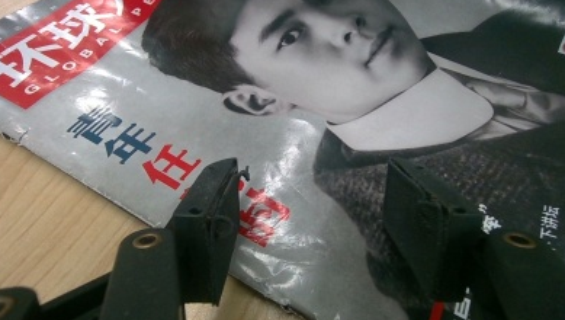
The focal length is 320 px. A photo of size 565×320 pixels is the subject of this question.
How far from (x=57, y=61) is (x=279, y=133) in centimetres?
11.4

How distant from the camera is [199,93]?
0.457 feet

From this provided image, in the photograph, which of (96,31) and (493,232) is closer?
(493,232)

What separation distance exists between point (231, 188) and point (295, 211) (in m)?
0.032

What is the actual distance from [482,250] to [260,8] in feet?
0.494

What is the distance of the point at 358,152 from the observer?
0.400ft

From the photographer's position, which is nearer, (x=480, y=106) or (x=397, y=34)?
(x=480, y=106)

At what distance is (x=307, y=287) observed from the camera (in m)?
0.096

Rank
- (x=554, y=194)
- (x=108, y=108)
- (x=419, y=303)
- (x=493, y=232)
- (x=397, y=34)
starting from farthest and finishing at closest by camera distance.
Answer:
(x=397, y=34)
(x=108, y=108)
(x=554, y=194)
(x=419, y=303)
(x=493, y=232)

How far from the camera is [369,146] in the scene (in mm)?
123

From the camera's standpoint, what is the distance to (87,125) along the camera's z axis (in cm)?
12.9

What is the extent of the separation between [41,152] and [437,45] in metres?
0.182

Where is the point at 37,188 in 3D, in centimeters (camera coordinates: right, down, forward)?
(-9.4, 1.1, 11.9)

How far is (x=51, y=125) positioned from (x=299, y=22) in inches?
4.79

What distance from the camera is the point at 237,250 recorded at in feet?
0.334

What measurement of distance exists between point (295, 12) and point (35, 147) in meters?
0.132

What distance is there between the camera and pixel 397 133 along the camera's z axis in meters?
0.127

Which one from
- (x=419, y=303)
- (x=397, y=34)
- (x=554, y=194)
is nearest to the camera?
(x=419, y=303)

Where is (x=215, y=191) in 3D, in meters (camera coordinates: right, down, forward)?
(-0.016, 0.008, 0.077)

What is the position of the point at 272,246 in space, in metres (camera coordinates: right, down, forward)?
(-0.003, 0.028, 0.103)

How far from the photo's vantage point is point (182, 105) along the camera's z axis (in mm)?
135

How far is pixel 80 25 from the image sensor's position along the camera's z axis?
0.165 metres

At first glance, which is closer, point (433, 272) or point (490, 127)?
point (433, 272)
